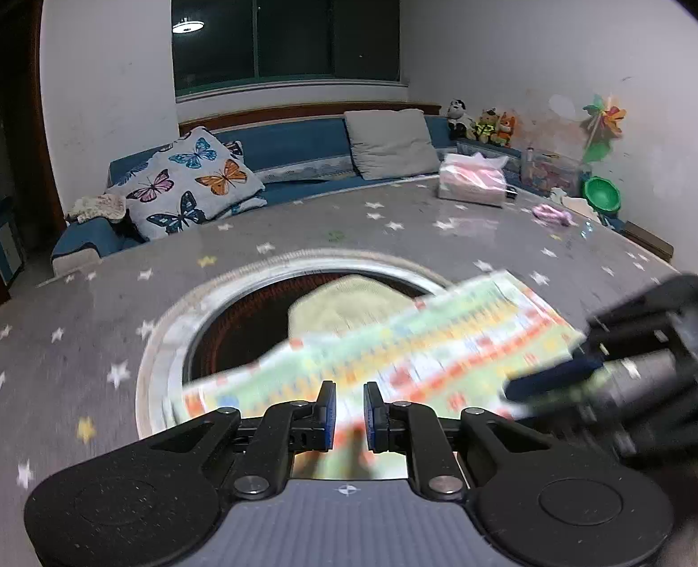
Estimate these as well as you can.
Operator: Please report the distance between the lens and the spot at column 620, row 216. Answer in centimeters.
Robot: Roughly 144.3 centimeters from the viewpoint.
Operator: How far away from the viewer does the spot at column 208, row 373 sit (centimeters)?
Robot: 23.3 centimeters, roughly.
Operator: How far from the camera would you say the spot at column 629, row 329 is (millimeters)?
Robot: Approximately 128 millimeters.
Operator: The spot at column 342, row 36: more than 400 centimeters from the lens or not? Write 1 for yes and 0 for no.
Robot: 0
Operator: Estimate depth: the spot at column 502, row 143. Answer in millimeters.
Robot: Looks like 2019 millimeters.
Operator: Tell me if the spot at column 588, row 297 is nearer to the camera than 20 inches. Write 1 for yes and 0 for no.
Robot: 1
